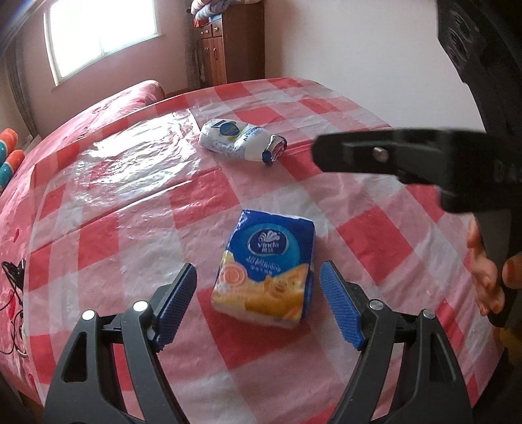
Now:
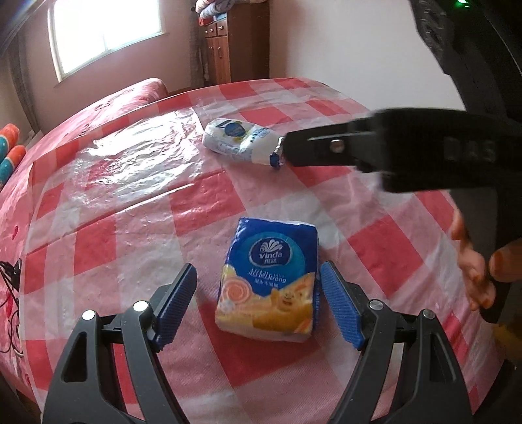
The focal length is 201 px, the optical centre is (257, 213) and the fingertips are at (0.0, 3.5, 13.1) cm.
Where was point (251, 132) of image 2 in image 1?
[244, 131]
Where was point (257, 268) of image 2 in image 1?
[254, 256]
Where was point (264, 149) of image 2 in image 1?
[256, 147]
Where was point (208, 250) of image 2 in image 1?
[205, 241]
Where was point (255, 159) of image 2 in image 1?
[249, 156]
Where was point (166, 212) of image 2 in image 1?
[166, 207]
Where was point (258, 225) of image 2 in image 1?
[258, 217]
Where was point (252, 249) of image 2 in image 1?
[250, 239]
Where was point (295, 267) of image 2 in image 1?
[290, 257]
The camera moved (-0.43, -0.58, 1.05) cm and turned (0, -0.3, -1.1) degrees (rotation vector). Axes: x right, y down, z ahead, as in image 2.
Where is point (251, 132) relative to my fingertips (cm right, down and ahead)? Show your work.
Match in image 1: (244, 131)
Lens distortion: small
Without the rotation = (244, 131) rotated by (0, 0.3, 1.1) degrees = (247, 131)
Shift in x = 247 - 251 = -4 px, too small to triangulate
Estimated depth ~ 19.0 cm
Right of the camera ~ -0.7 cm
Down from the camera ~ -8.1 cm
Offset = (right, down, depth) - fingertips = (-0.7, -8.1, 19.0) - (0.0, 3.5, 13.1) = (-0.7, -11.6, 5.9) cm
If I closed now, would that point be between the fingertips? no
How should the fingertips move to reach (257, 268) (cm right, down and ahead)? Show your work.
Match in image 1: (254, 256)
Lens distortion: too large to triangulate
Estimated depth ~ 11.2 cm
Right of the camera = (x - centre x) * depth / focal length = (257 - 257) * 11.2 / 201 = 0.0 cm
Down from the camera = (y - centre y) * depth / focal length = (268 - 213) * 11.2 / 201 = 3.1 cm
Offset = (right, down, depth) - fingertips = (0.0, 3.1, 11.2) - (0.0, 3.5, 13.1) = (0.0, -0.4, -1.9) cm
If I closed now, would that point be between the fingertips? yes
